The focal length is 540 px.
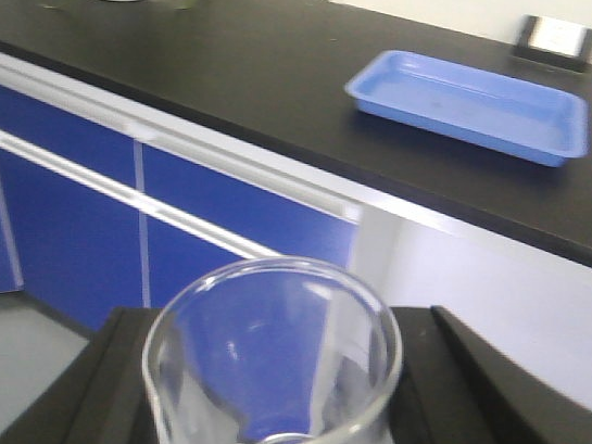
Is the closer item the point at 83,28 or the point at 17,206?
the point at 83,28

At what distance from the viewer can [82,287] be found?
117.8cm

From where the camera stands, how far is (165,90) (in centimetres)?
80.0

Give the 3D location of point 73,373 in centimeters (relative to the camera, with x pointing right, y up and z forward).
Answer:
(-3.7, -2.6, 9.1)

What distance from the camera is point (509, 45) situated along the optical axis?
47.78 inches

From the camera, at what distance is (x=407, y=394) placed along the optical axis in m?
0.095

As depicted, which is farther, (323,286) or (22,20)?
(22,20)

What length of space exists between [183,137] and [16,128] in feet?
1.327

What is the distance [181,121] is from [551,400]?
2.461 feet

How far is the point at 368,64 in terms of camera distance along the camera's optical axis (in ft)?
3.241

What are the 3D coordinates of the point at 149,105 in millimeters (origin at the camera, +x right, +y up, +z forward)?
(-220, 174, 797)

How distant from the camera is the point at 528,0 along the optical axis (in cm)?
116.7

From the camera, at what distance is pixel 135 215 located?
0.975 m

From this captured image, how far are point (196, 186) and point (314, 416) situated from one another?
77.5cm

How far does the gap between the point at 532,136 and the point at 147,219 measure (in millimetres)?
652

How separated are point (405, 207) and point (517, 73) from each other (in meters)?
0.544

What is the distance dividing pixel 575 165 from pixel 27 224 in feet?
3.414

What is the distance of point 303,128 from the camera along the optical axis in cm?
75.0

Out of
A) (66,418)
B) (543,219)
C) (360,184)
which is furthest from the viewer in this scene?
(360,184)

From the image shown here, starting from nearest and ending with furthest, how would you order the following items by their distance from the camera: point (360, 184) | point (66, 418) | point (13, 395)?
point (66, 418)
point (360, 184)
point (13, 395)

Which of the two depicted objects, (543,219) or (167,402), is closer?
(167,402)

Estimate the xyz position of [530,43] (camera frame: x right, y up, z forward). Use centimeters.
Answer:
(48.5, 37.0, 113.0)

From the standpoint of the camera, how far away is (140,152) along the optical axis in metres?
0.888
